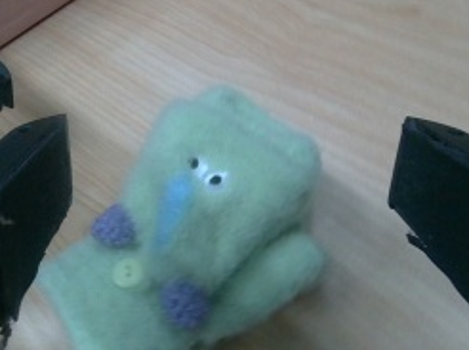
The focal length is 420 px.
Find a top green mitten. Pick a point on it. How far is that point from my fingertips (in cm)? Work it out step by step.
Where the fingertips would meet: at (222, 145), depth ~ 11.2 cm
Top green mitten: at (206, 227), depth ~ 13.9 cm
Forward = object depth - fingertip depth = 13.9 - 11.2 = 2.7 cm
Right of the fingertips ~ -0.3 cm
Down from the fingertips ~ 2.9 cm
Distance = sqrt(forward**2 + right**2 + down**2) = sqrt(2.7**2 + (-0.3)**2 + 2.9**2) = 4.0 cm
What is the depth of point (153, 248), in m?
0.14
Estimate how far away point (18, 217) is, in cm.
7.1
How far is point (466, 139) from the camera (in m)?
0.08
